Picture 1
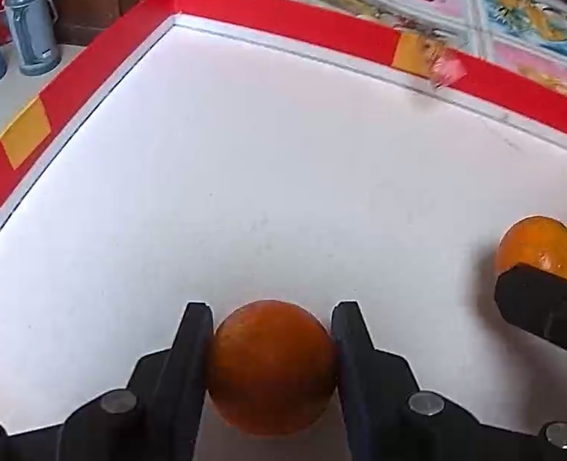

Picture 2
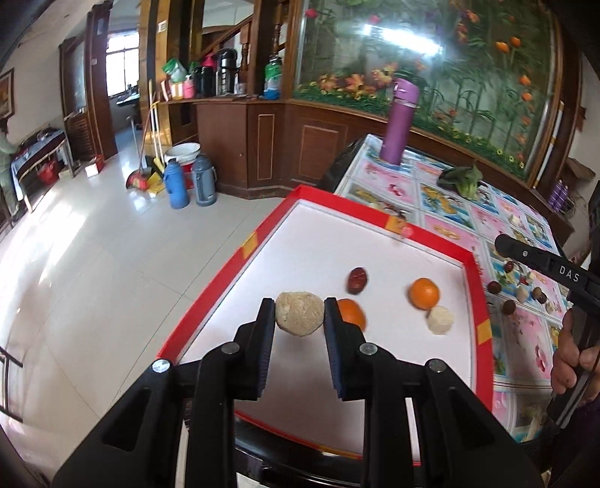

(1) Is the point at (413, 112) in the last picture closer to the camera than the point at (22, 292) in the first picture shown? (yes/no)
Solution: no
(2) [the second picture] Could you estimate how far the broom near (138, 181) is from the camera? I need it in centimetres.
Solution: 163.9
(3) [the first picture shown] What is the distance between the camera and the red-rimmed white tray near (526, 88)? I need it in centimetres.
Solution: 20.9
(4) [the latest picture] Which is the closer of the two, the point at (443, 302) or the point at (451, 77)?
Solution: point at (443, 302)
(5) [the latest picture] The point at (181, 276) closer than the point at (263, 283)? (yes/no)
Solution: no
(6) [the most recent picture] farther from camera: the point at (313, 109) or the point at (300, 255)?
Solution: point at (313, 109)
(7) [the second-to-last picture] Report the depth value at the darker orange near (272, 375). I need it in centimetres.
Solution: 10.0
